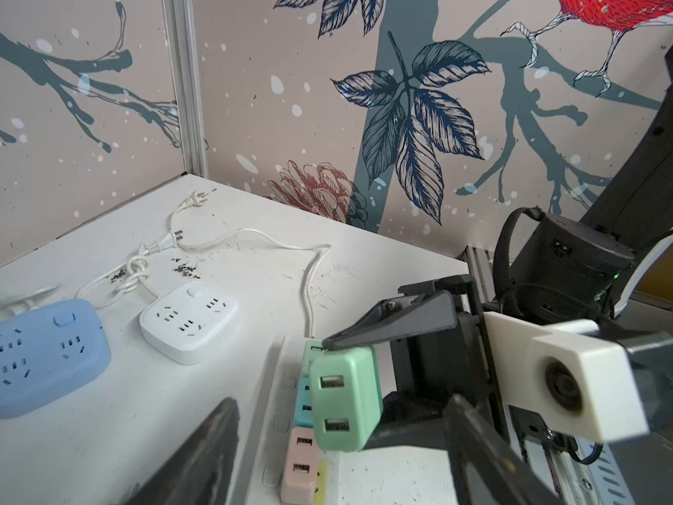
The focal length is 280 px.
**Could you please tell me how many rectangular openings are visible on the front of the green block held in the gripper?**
Two openings

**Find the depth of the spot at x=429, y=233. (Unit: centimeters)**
69.3 centimetres.

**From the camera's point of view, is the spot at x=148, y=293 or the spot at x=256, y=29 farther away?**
The spot at x=256, y=29.

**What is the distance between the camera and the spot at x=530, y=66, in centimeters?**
46.7 centimetres.

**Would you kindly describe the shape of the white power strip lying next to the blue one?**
It is a flat, roughly square shape with rounded corners.

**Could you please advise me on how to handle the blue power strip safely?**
Please keep it dry and lift it by its body rather than pulling on a cord.

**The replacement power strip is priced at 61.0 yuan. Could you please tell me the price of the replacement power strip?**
61.0 yuan

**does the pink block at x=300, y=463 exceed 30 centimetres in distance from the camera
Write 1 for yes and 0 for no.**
0

